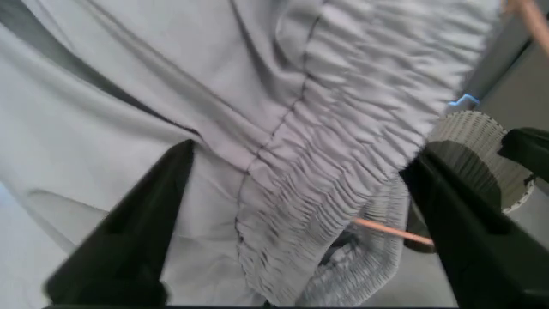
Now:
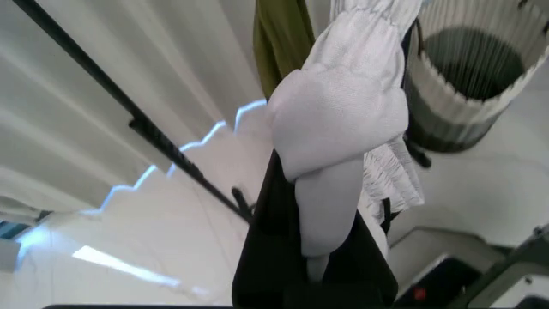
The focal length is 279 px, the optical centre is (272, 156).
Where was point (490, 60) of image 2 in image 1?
[476, 183]
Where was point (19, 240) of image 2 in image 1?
out of view
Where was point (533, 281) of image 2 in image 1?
out of view
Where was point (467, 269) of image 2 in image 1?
out of view
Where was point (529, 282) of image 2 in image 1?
out of view
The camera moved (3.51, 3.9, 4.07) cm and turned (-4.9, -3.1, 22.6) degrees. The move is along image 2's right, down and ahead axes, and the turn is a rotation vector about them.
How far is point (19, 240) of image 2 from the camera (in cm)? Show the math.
Same point in image 1: out of view, so can't triangulate
Estimated depth ≈ 147.3 cm
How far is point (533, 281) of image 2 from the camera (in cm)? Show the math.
Same point in image 1: out of view, so can't triangulate
Estimated depth ≈ 33.9 cm
